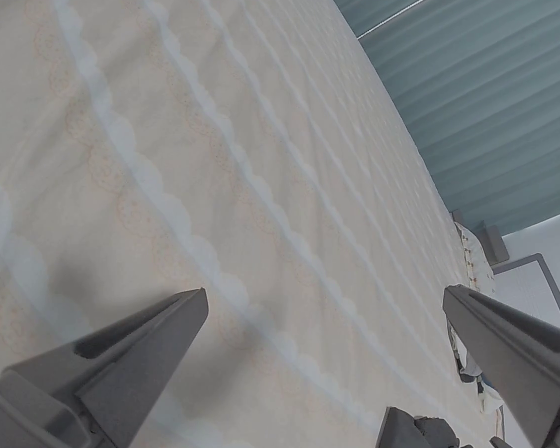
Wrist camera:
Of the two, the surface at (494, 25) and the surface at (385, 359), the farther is the surface at (494, 25).
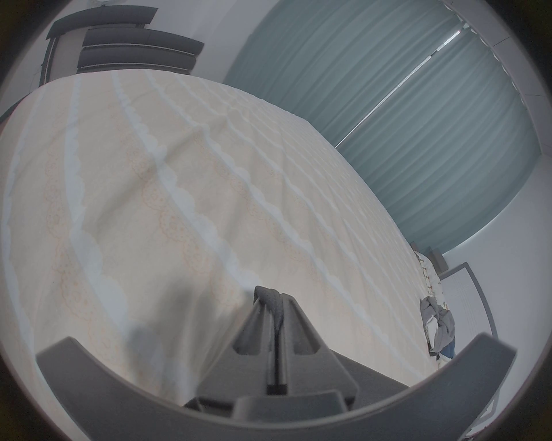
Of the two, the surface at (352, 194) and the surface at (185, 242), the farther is the surface at (352, 194).
